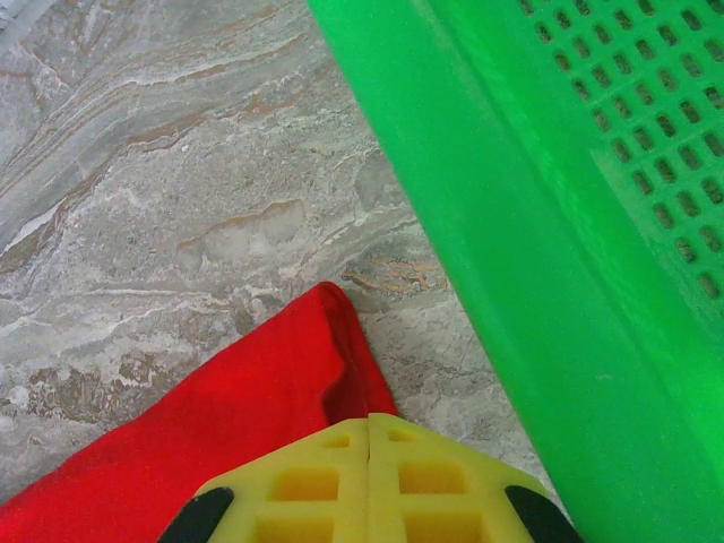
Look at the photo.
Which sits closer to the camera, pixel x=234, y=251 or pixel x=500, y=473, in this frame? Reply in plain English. That would be pixel x=500, y=473.
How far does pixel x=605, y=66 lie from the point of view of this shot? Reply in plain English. Close to 12.5 centimetres.
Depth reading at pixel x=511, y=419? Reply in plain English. About 14.8 centimetres from the camera.
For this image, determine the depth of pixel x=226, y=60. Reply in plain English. It's roughly 19.8 centimetres from the lens.
